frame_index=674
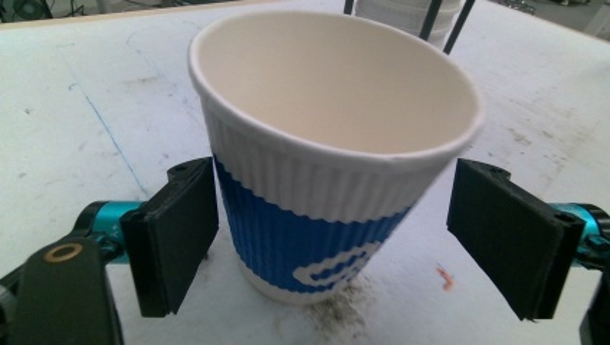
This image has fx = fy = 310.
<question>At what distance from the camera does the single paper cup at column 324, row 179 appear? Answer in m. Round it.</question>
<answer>0.07 metres.</answer>
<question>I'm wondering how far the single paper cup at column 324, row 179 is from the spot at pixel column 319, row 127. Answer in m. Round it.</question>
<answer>0.07 metres.</answer>
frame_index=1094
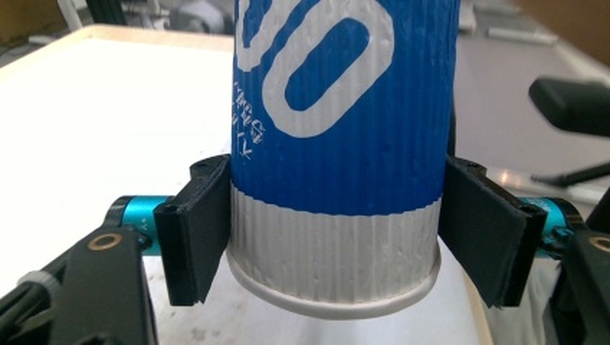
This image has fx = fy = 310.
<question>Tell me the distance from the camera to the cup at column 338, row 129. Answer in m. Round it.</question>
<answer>0.07 metres.</answer>
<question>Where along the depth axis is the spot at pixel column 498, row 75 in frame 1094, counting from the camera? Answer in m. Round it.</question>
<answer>1.96 metres.</answer>
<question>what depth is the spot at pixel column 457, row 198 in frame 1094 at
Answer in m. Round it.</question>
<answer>0.09 metres.</answer>
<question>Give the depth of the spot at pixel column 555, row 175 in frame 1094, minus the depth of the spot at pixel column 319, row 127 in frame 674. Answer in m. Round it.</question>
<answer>1.09 metres.</answer>
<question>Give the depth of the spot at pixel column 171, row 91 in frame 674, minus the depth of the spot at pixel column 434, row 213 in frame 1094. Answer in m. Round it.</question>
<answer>0.15 metres.</answer>
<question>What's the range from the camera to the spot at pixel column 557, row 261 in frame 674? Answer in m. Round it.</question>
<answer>0.06 metres.</answer>
